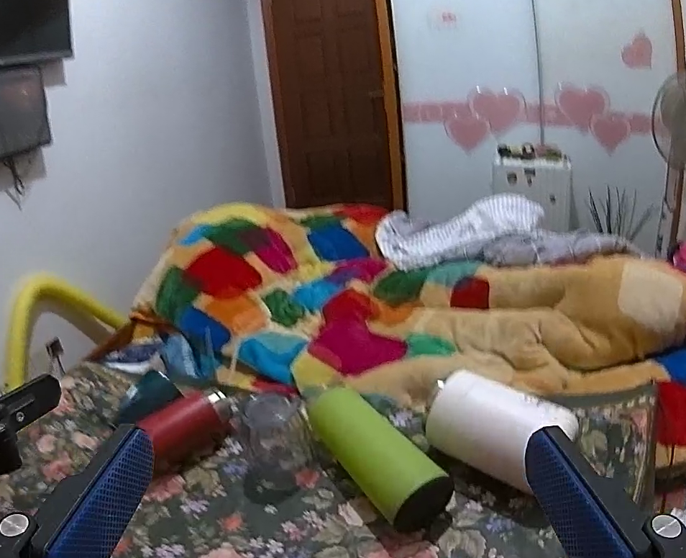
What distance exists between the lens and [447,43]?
6.338 ft

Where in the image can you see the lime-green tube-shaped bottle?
[385, 457]

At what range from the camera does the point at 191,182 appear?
2.224 m

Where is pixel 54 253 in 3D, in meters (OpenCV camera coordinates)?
(-1.042, -0.109, 1.369)

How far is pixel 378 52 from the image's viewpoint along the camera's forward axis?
101.47 inches

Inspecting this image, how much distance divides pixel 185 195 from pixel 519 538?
2.184 m

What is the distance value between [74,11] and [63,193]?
2.504 ft

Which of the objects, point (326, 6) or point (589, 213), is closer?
point (589, 213)

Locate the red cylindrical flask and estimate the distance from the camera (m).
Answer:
[188, 421], 0.453 m

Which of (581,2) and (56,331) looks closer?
(56,331)

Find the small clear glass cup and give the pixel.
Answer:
(272, 448)

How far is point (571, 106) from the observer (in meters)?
1.851

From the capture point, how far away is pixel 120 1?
1540 mm

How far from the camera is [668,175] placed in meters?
1.547

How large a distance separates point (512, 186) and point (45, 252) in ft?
6.121

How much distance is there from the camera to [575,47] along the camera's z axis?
5.674 ft

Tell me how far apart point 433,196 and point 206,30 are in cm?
161.7

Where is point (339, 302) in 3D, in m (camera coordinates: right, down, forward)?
(-0.007, 0.046, 0.888)

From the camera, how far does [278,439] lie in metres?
0.393

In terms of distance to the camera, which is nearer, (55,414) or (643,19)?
(55,414)
